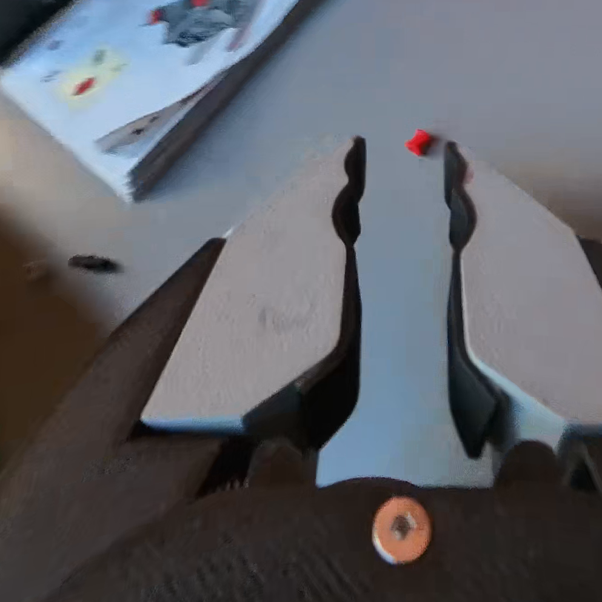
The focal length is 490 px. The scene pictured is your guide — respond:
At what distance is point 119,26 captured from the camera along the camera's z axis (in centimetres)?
25.4

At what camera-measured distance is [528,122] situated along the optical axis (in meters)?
0.162

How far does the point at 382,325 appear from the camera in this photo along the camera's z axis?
17.3cm

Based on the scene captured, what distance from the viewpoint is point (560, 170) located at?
0.507ft

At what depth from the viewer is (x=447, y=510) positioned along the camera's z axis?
55mm

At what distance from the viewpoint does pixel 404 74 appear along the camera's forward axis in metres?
0.188

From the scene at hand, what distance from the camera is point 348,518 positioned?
0.057 m
